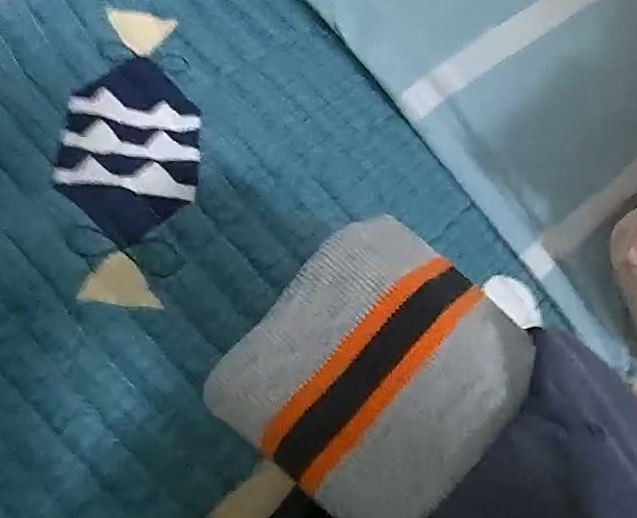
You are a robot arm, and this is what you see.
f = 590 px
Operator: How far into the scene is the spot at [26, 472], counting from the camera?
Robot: Approximately 0.189 meters.
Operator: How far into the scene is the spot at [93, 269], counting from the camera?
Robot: Approximately 0.226 meters.
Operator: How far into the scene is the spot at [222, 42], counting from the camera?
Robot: Approximately 0.284 meters.
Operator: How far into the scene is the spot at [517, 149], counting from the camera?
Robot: Approximately 0.289 meters.
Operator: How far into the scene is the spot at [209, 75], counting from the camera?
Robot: Approximately 0.276 meters.
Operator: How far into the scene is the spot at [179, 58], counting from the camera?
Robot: Approximately 0.272 meters.
